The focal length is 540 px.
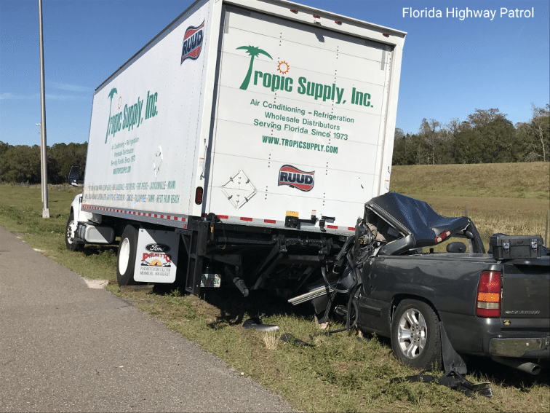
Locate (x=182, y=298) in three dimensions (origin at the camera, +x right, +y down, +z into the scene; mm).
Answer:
(-1505, 1488, 8805)

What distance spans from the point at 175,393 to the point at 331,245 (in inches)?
126

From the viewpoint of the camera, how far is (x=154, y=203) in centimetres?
814

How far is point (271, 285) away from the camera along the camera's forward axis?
24.6ft

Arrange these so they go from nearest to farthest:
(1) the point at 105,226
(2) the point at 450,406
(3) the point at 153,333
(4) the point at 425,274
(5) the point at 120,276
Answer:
1. (2) the point at 450,406
2. (4) the point at 425,274
3. (3) the point at 153,333
4. (5) the point at 120,276
5. (1) the point at 105,226

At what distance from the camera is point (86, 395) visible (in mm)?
4406

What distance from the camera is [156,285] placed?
9891 mm

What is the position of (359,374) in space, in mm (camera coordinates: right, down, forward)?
(799, 1584, 5113)

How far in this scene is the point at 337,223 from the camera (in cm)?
736

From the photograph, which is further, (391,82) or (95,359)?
(391,82)

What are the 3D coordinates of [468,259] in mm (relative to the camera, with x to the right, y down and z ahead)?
(1784, 491, 5012)

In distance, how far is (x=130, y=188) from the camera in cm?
959

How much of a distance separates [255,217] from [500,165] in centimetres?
7828

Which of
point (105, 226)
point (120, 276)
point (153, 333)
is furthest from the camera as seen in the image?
point (105, 226)

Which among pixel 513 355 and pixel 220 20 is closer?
pixel 513 355

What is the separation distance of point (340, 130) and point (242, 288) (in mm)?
2532

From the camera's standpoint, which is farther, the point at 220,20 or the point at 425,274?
the point at 220,20

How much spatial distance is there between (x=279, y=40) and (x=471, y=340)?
14.2 feet

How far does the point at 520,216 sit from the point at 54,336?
2389 cm

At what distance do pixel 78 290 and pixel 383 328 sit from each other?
215 inches

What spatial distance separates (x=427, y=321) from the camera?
5.16m

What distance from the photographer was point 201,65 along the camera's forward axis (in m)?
6.77

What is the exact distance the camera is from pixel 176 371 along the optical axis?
5137 mm
